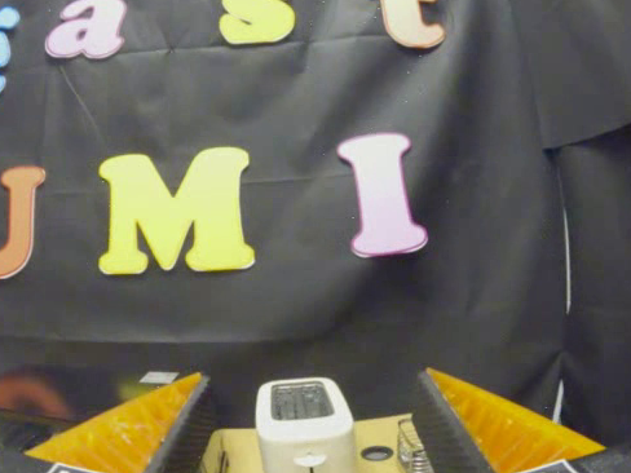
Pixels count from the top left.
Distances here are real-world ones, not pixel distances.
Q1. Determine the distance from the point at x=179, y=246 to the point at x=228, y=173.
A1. 0.211 m

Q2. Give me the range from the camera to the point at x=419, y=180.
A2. 0.886 m

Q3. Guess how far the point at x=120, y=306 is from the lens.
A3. 0.837 m

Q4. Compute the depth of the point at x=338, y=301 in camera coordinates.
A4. 0.869 m

